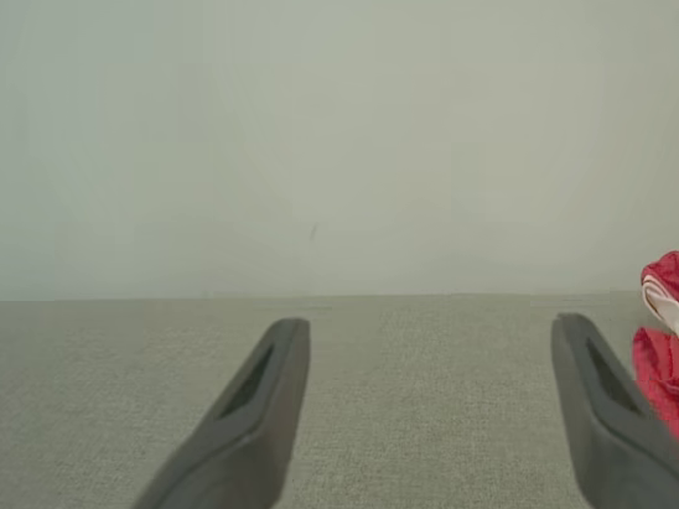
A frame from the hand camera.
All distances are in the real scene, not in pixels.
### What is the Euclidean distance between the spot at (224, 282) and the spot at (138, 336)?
0.242 m

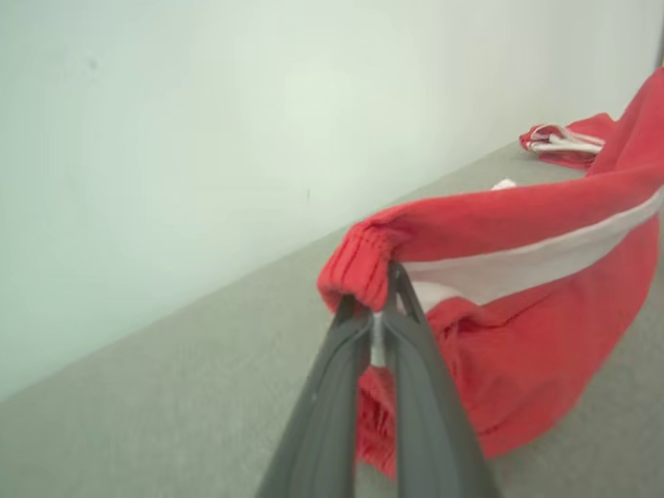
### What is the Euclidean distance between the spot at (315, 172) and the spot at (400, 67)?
0.233 m

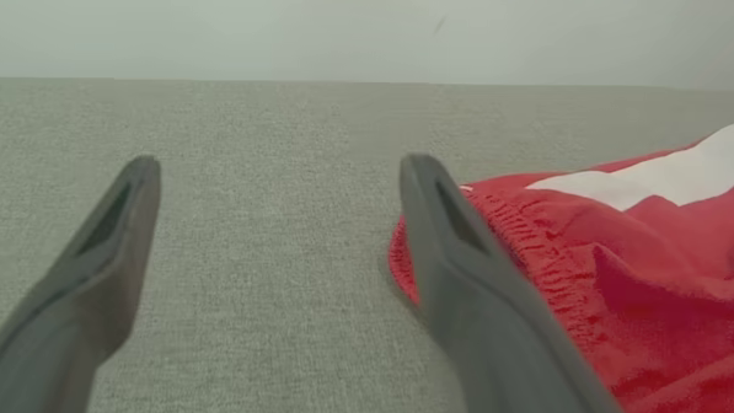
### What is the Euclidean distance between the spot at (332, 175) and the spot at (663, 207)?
0.165 m

